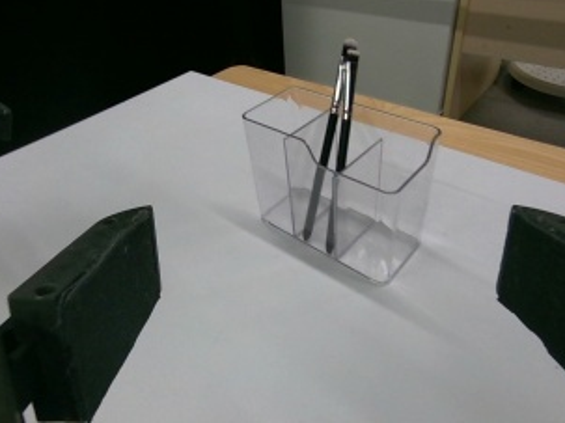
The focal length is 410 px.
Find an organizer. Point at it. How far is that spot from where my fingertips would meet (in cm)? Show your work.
Where the fingertips would meet: at (323, 222), depth ≈ 11.2 cm
Organizer: at (392, 200), depth ≈ 24.0 cm
Ahead = object depth - fingertip depth = 24.0 - 11.2 = 12.8 cm
Right of the fingertips ≈ 5.1 cm
Down from the fingertips ≈ -0.6 cm
Straight-line distance = √(ahead² + right² + down²) = √(12.8² + 5.1² + (-0.6)²) = 13.8 cm
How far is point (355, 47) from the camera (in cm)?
28.6
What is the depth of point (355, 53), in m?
0.285
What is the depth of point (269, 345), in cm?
26.2
